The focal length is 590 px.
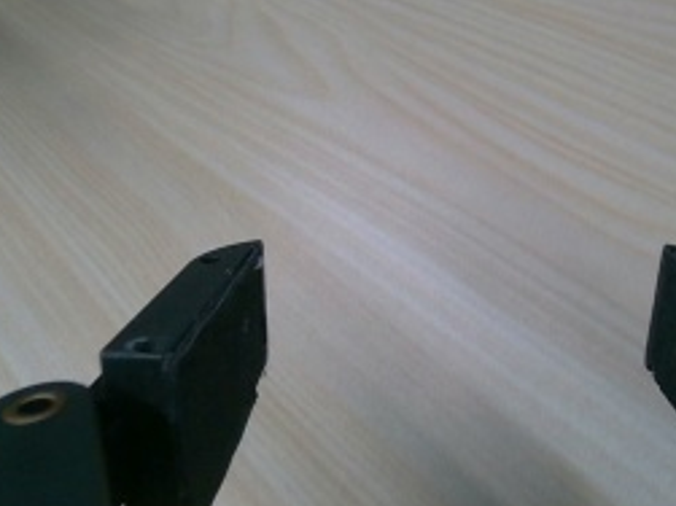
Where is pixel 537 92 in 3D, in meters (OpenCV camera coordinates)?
(0.071, -0.057, 0.200)

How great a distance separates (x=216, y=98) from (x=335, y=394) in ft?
0.429

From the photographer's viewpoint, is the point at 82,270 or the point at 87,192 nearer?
the point at 82,270

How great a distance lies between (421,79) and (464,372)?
0.383ft

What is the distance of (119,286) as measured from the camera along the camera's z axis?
184 mm

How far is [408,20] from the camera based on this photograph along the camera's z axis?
0.778 feet

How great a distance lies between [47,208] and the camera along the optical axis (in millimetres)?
209

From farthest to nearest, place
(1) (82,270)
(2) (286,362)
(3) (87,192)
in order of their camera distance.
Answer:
(3) (87,192) → (1) (82,270) → (2) (286,362)

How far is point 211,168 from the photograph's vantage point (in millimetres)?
207

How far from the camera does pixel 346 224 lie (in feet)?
0.596

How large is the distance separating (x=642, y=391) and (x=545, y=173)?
0.242 ft

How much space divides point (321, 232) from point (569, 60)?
11.4 cm

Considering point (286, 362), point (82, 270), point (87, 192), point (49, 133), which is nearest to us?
point (286, 362)

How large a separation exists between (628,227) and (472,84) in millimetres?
79

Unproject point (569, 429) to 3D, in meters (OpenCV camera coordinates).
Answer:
(0.055, 0.042, 0.134)

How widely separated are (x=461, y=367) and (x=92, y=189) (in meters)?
0.141

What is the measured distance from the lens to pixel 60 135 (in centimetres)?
23.1

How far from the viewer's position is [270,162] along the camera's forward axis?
203mm

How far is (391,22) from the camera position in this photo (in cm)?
23.8

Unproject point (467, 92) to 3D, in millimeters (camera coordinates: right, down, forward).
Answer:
(47, -58, 206)

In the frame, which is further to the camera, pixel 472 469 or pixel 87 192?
pixel 87 192

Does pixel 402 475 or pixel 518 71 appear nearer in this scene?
pixel 402 475

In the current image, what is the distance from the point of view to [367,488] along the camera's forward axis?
0.136 metres
